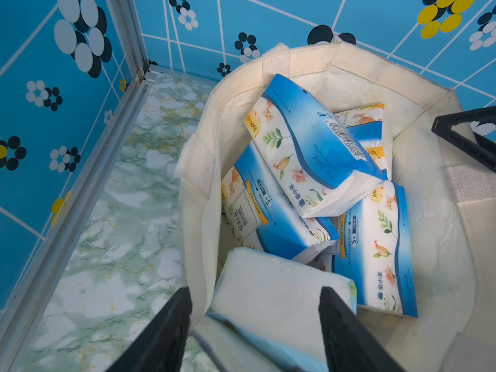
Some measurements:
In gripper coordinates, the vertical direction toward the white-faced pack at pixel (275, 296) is down.
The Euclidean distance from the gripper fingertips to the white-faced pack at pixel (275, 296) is 7.6cm.
